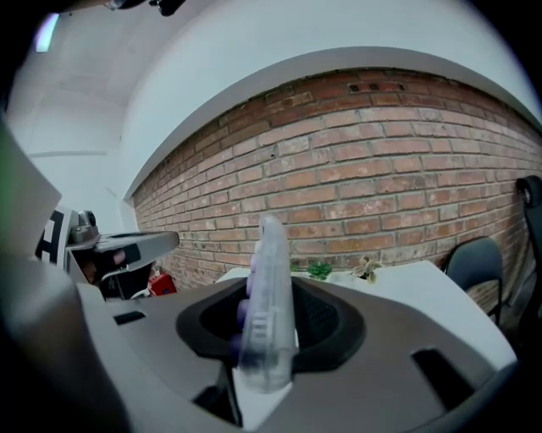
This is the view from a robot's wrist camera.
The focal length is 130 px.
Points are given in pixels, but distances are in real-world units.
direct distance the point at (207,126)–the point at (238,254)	24.7 in
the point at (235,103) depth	14.9 in
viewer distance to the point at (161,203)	30.8 in
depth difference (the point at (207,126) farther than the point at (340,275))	5.5 in
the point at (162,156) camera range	23.4 in
